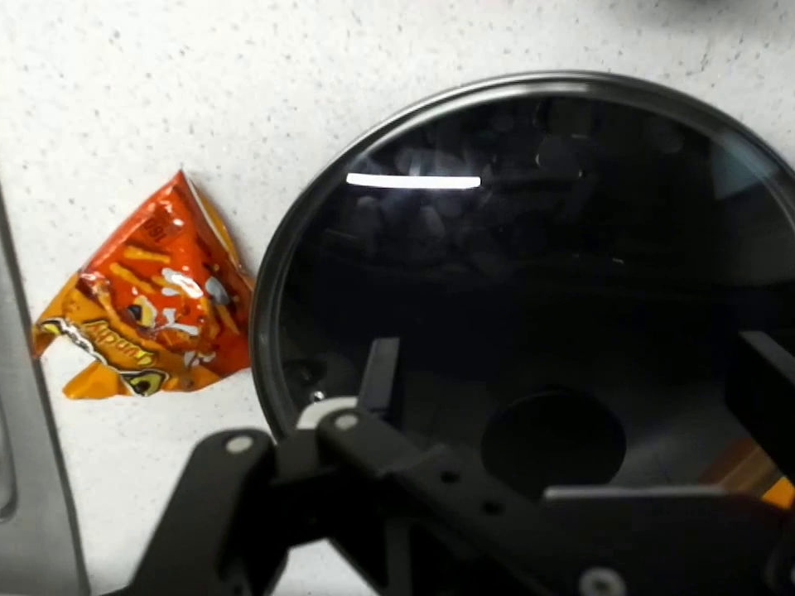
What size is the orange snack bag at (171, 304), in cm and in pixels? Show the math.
Actual span ≈ 11.3 cm
Edges: (66, 396), (235, 249)
Span in pixels = √((235 - 66)² + (396 - 249)²) = 224 px
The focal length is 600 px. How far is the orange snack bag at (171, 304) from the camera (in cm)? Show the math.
Distance from the camera = focal length · actual span / span in pixels = 600 · 11.3 / 224 = 30.3 cm
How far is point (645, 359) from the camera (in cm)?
32.2
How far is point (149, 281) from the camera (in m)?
0.297
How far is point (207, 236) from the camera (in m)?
0.311
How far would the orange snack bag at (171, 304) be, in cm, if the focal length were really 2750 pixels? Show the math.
Distance from the camera = focal length · actual span / span in pixels = 2750 · 11.3 / 224 = 138.7 cm
